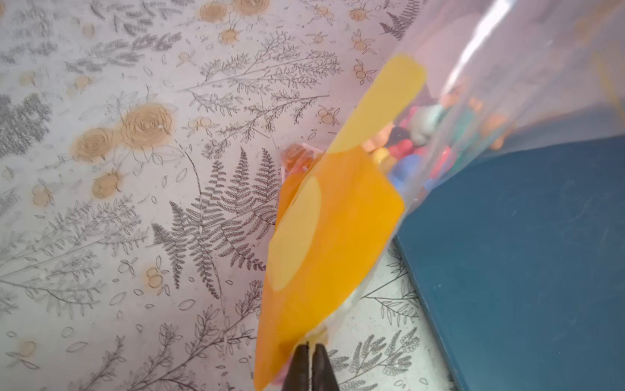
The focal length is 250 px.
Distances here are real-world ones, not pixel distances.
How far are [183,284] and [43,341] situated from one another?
0.09 m

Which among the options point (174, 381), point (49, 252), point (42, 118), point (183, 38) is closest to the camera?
point (174, 381)

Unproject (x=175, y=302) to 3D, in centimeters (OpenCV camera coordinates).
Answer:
(-8.9, 6.5, 16.0)

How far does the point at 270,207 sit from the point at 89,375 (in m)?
0.14

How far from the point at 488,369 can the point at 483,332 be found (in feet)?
0.06

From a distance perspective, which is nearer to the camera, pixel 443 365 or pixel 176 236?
pixel 443 365

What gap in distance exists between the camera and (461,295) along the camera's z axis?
0.16 meters

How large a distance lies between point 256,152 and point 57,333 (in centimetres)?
16.8

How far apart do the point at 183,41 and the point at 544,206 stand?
337 millimetres

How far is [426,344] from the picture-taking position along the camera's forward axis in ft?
0.50

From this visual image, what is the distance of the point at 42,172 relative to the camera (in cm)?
19.4

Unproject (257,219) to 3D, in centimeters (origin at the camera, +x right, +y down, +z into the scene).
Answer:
(-4.0, 1.7, 18.2)

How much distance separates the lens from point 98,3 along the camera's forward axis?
0.890ft

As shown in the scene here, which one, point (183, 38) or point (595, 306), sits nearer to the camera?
point (595, 306)

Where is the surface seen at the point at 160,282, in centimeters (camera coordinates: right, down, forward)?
(-10.1, 5.5, 16.4)

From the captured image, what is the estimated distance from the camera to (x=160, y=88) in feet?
0.75

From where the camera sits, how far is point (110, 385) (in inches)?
5.55

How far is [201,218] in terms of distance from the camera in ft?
0.60

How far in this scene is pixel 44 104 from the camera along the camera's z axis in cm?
21.9

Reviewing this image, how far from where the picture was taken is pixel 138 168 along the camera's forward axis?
7.77 inches

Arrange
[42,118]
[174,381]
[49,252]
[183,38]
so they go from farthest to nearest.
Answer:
[183,38], [42,118], [49,252], [174,381]

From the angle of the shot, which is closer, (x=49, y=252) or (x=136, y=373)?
(x=136, y=373)

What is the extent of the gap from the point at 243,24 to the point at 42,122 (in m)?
0.19
